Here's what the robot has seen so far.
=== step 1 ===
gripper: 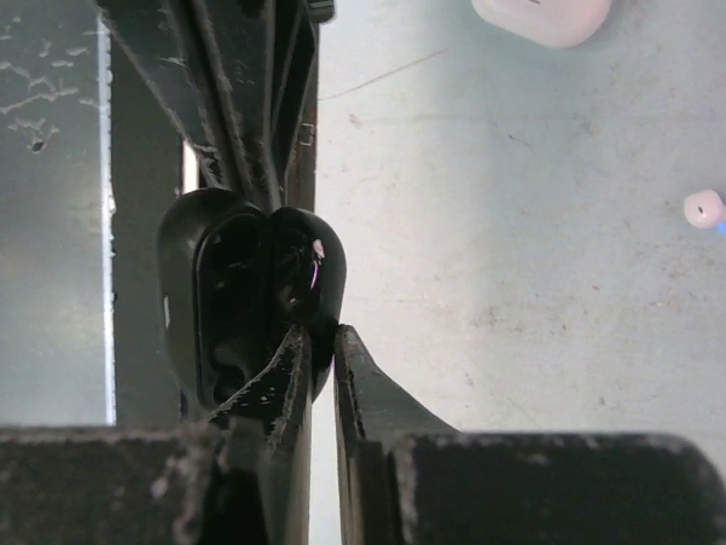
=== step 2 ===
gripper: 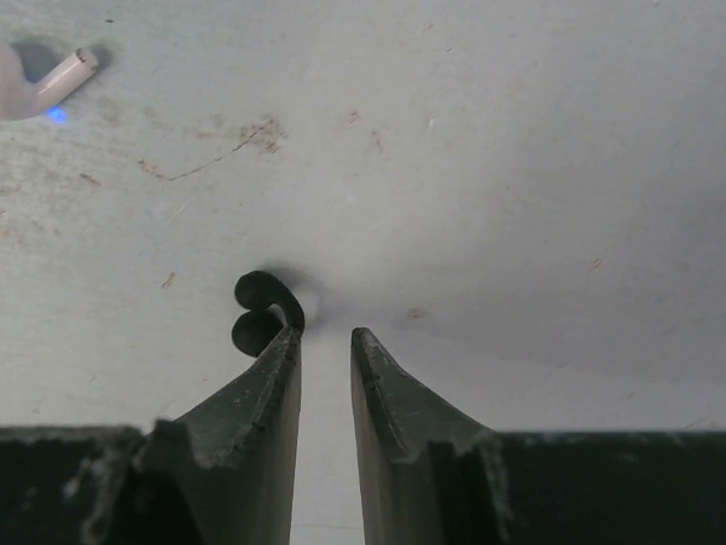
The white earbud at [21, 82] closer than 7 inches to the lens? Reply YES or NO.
YES.
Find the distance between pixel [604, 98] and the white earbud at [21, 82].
5.6 inches.
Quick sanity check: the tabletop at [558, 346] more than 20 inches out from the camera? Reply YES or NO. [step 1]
NO.
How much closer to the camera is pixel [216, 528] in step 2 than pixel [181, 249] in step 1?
2.1 inches.
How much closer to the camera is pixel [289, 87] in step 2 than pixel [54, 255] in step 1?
9.7 inches.
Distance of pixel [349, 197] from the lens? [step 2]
5.7 inches.
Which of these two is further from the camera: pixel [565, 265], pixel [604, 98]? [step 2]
Pixel [565, 265].
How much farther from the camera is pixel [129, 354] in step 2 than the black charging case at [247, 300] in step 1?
1.8 inches.
